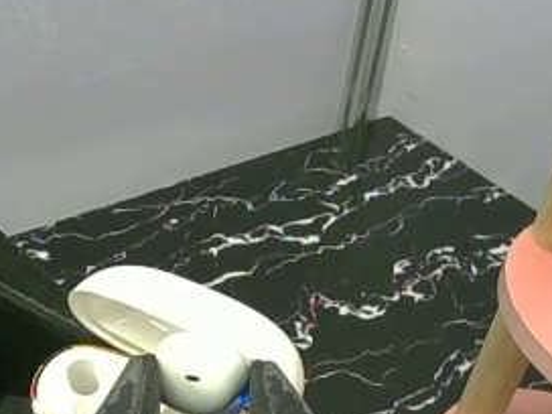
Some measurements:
**Question:** how much deeper in the frame is the spot at pixel (333,126) than the spot at pixel (31,88)
(A) 106 mm
(B) 286 mm
(C) 174 mm
**Answer:** B

**Question:** how much deeper in the frame is the spot at pixel (398,173) than the spot at pixel (159,17)
(A) 199 mm
(B) 127 mm
(C) 80 mm
**Answer:** B

**Question:** how much deeper in the frame is the spot at pixel (445,78) than the spot at pixel (350,246)
(A) 246 mm
(B) 137 mm
**Answer:** B

**Question:** Using depth, how far is the spot at pixel (398,173) from the spot at pixel (31,88)?
(A) 182 mm
(B) 83 mm
(C) 398 mm
**Answer:** C

**Question:** What's the camera's distance to the spot at pixel (475,220)?
(A) 474 mm
(B) 156 mm
(C) 825 mm
(D) 272 mm
**Answer:** C

**Question:** Quick check: how far is the spot at pixel (333,126) from the spot at pixel (475,220)?
(A) 241 mm
(B) 352 mm
**Answer:** A

**Question:** Tell me how far it is between the spot at pixel (445,78) and the spot at pixel (350,246).
(A) 388 mm
(B) 252 mm
(C) 107 mm
(D) 164 mm
**Answer:** B

